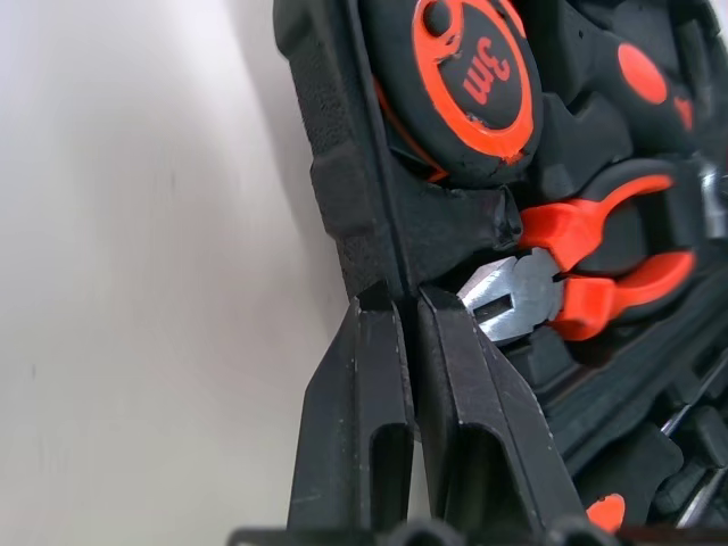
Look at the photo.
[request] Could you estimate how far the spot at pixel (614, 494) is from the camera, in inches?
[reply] 4.9
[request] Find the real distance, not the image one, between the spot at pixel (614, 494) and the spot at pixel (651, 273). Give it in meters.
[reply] 0.070
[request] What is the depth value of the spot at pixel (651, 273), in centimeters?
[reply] 14.7
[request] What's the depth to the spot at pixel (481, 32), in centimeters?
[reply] 10.6
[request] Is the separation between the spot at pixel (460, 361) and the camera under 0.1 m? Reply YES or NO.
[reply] YES
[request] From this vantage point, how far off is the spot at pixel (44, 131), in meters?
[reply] 0.103
